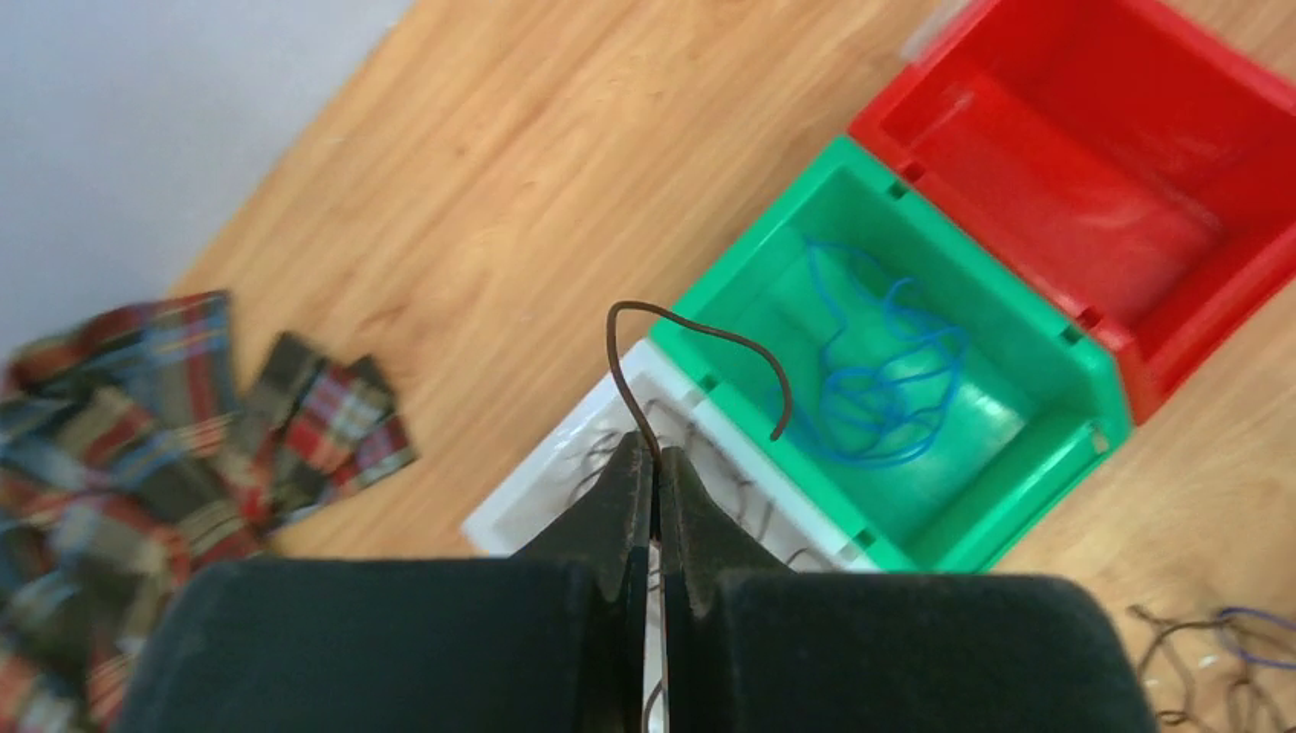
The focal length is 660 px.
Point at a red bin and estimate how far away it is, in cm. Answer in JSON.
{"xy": [1091, 133], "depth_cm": 32.9}
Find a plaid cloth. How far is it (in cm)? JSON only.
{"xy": [155, 472], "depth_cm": 39.4}
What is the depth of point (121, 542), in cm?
38.2
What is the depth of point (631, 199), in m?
0.378
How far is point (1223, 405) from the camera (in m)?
0.311
